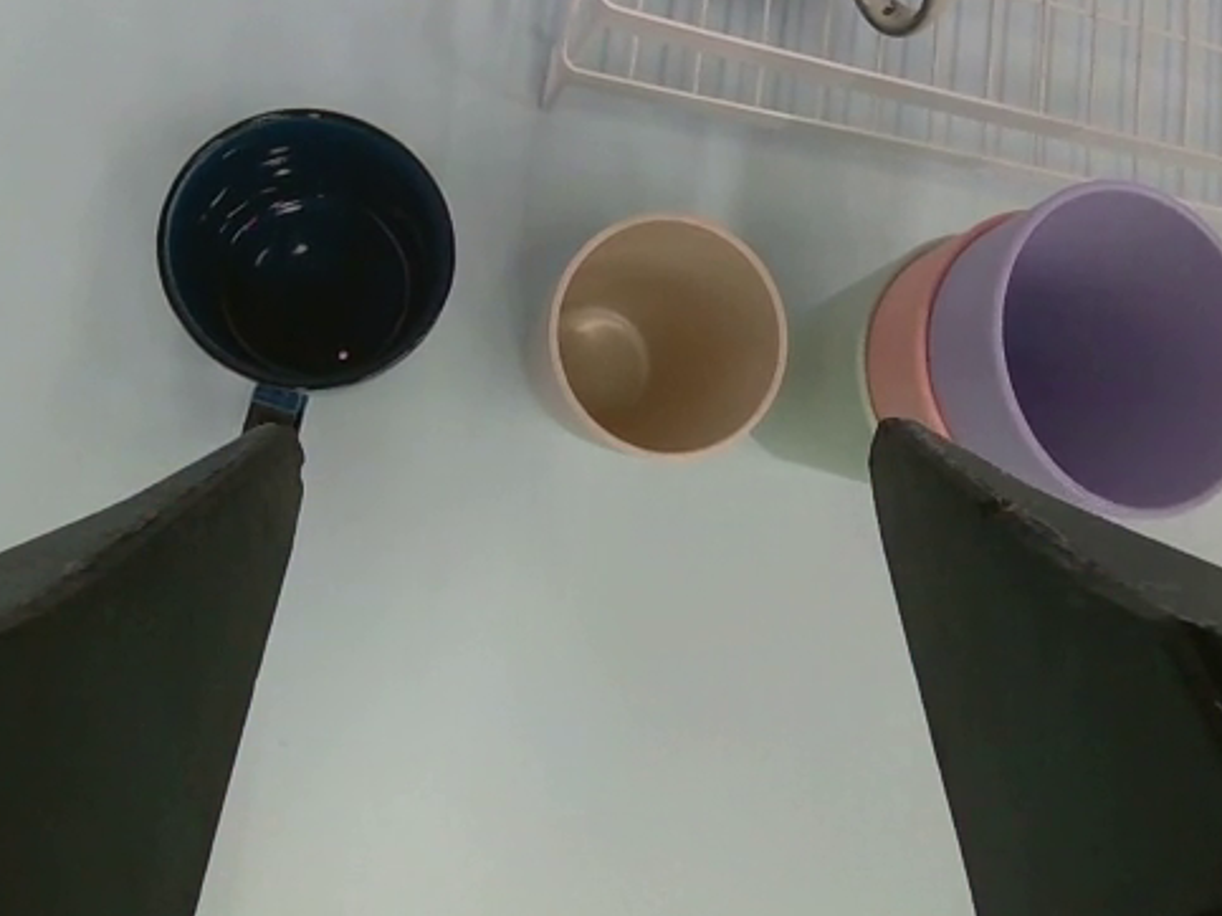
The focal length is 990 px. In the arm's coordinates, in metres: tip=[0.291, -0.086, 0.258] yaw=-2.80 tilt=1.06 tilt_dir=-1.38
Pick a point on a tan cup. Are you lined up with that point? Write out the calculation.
Tan cup: at (669, 335)
Going straight down, the gripper lands at: (438, 475)
Gap right in the image: about 0.088 m
Gap up in the image: about 0.054 m
Image right, in the arm's axes = (cos(yaw), sin(yaw)) = (cos(-2.80), sin(-2.80)) = (-0.942, -0.335)
Image up, in the arm's axes = (-sin(yaw), cos(yaw)) = (0.335, -0.942)
Move = gap right * image right + gap up * image up = 0.088 * (-0.942, -0.335) + 0.054 * (0.335, -0.942) = (-0.065, -0.080) m
Target = tip + move = (0.291, -0.086) + (-0.065, -0.080) = (0.226, -0.166) m
Length of the move = sqrt((-0.065)^2 + (-0.080)^2) = 0.103 m
Lined up (within 0.02 m)? 0.103 >= 0.02, so no
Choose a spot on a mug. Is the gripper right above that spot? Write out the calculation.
Mug: at (304, 249)
Going straight down, the gripper lands at: (438, 475)
Gap right in the image: about -0.053 m
Gap up in the image: about 0.086 m
Image right, in the arm's axes = (cos(yaw), sin(yaw)) = (cos(-2.80), sin(-2.80)) = (-0.942, -0.335)
Image up, in the arm's axes = (-sin(yaw), cos(yaw)) = (0.335, -0.942)
Move = gap right * image right + gap up * image up = -0.053 * (-0.942, -0.335) + 0.086 * (0.335, -0.942) = (0.079, -0.063) m
Target = tip + move = (0.291, -0.086) + (0.079, -0.063) = (0.370, -0.149) m
Length of the move = sqrt(0.079^2 + (-0.063)^2) = 0.101 m
Lined up (within 0.02 m)? 0.101 >= 0.02, so no
